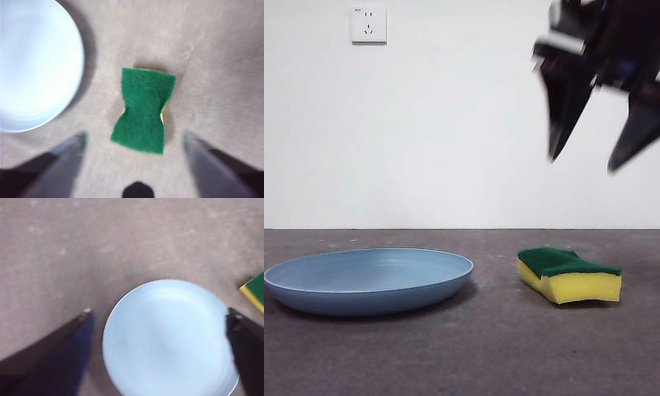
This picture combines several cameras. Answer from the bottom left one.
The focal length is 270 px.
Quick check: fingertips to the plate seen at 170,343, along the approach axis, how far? 22.7 cm
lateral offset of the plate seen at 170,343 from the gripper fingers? 1.5 cm to the right
